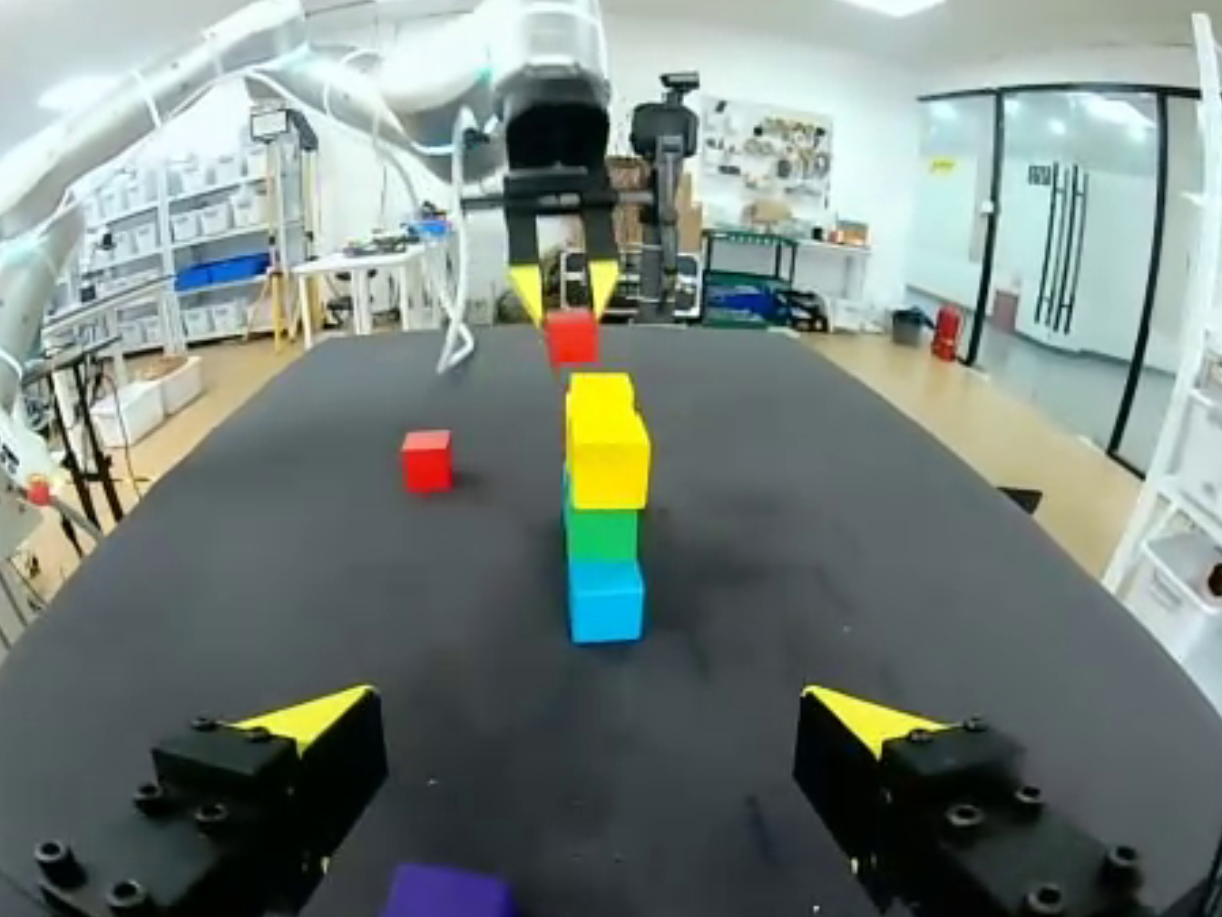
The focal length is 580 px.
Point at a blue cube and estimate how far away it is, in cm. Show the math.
Location: (608, 597)
Endpoints: (606, 561), (606, 640)
Apparent size = 640 - 561 = 79 px
Actual size ~ 3.5 cm
Depth = focal length * actual size / apparent size = 580 * 3.5 / 79 = 25.7 cm
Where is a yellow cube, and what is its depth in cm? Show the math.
Location: (608, 434)
Endpoints: (570, 455), (649, 455)
Apparent size = 649 - 570 = 79 px
Actual size ~ 3.0 cm
Depth = focal length * actual size / apparent size = 580 * 3.0 / 79 = 22.0 cm
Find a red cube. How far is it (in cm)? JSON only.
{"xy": [425, 453], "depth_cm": 35.2}
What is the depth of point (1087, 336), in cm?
267.7
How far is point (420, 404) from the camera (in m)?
0.50
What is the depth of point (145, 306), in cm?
341.3
